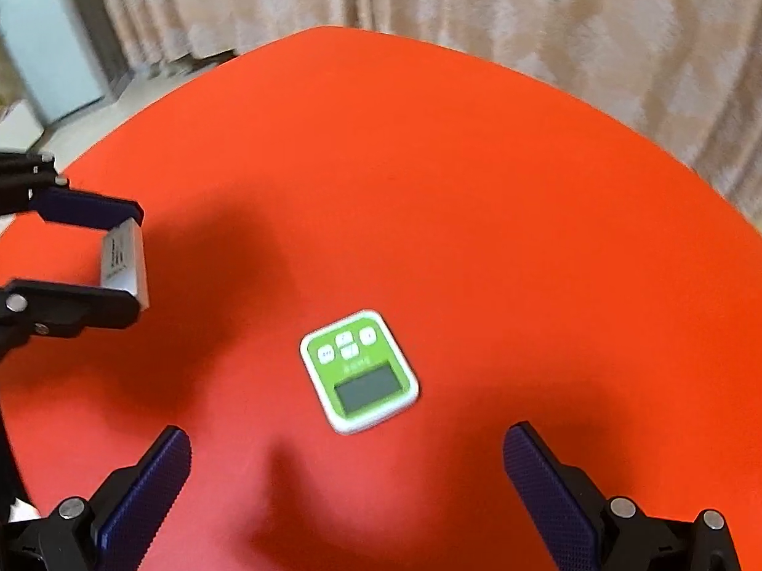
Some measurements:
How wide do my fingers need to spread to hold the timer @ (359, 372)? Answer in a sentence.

It measures about 4.0 cm.

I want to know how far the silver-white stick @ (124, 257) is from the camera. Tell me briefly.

Close to 14.5 cm.

